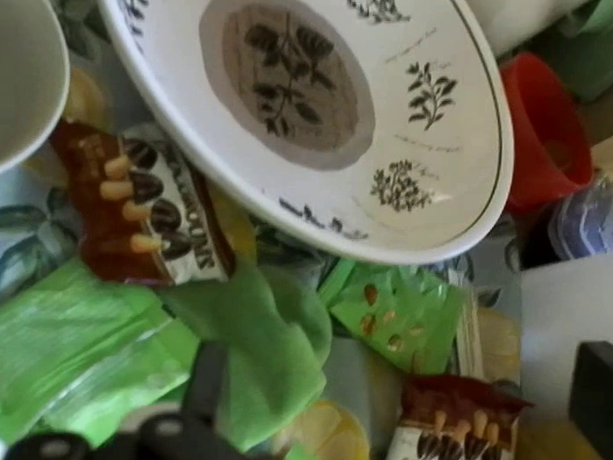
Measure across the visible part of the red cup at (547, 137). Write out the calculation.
Actual span ≈ 12.2 cm
Opposite edges: (545, 63), (550, 202)
Span in the image = √((550 - 545)² + (202 - 63)²) = 139 px
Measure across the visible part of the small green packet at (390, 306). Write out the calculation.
Actual span ≈ 9.3 cm
Opposite edges: (330, 273), (452, 341)
Span in the image = √((452 - 330)² + (341 - 273)²) = 140 px
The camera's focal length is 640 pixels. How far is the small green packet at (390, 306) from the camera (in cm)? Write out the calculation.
Depth = focal length · actual span / span in the image = 640 · 9.3 / 140 = 42.5 cm
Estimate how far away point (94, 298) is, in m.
0.306
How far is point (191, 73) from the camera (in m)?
0.394
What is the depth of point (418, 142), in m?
0.495
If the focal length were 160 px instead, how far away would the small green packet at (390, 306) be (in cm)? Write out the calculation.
Depth = focal length · actual span / span in the image = 160 · 9.3 / 140 = 10.6 cm
